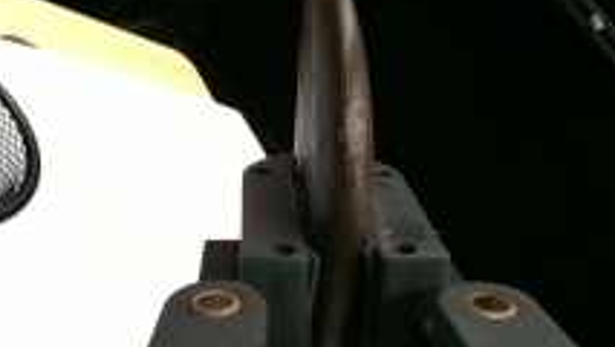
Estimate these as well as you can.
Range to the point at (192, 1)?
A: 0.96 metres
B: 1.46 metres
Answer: B
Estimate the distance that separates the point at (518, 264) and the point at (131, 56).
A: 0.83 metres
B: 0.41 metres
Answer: A
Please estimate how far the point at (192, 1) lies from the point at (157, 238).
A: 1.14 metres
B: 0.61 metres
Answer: A
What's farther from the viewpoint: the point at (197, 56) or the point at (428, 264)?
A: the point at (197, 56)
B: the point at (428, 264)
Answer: A
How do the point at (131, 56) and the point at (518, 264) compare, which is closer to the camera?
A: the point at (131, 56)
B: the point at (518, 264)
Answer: A
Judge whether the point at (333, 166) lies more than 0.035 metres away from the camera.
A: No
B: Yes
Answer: B
